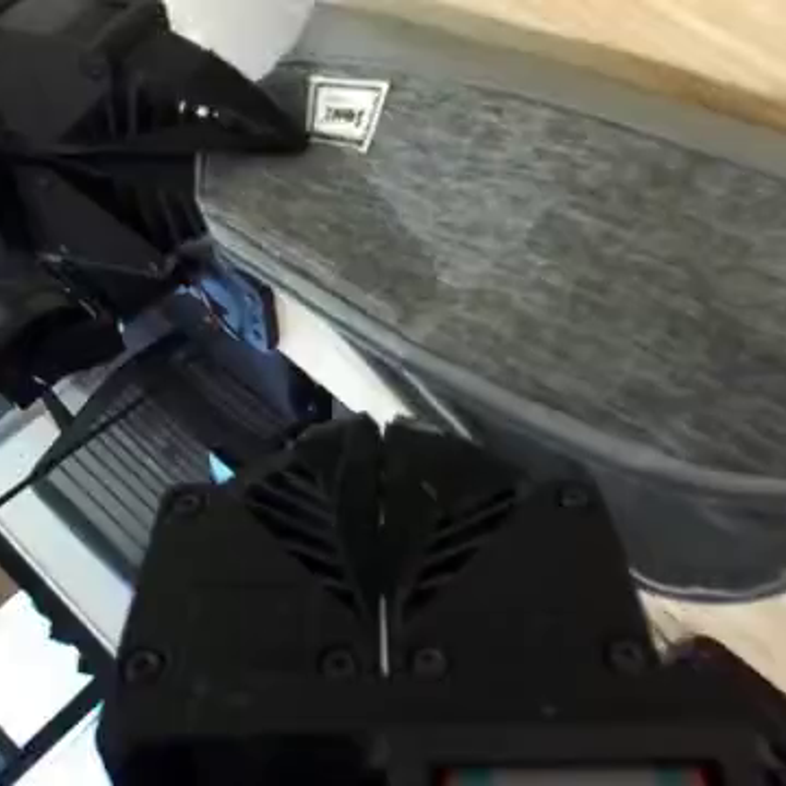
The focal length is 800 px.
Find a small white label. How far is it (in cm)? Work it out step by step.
Pixel: (346, 99)
Opposite edges: (342, 145), (348, 80)
Span in pixels = sqrt((348 - 342)**2 + (145 - 80)**2) = 65 px
Physical span ~ 2.1 cm
Distance = focal length * physical span / span in pixels = 800 * 2.1 / 65 = 25.8 cm
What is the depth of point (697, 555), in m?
0.204
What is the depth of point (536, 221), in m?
0.201
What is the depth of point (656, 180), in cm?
19.1
